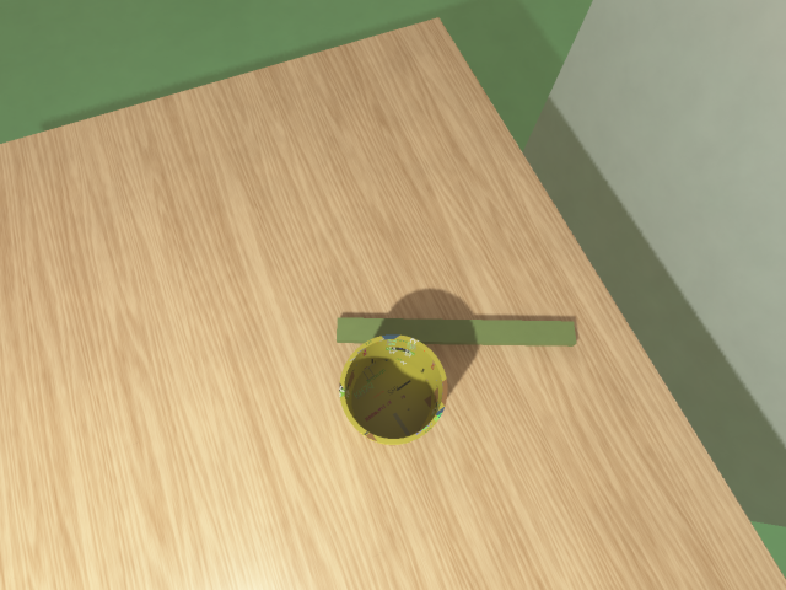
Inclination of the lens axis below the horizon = 70 deg
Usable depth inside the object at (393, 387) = 8 cm
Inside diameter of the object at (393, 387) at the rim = 9 cm
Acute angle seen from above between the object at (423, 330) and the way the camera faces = 86 deg
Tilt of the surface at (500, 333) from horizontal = 0 deg
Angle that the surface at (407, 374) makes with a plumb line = 90 deg
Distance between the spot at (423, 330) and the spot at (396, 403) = 9 cm
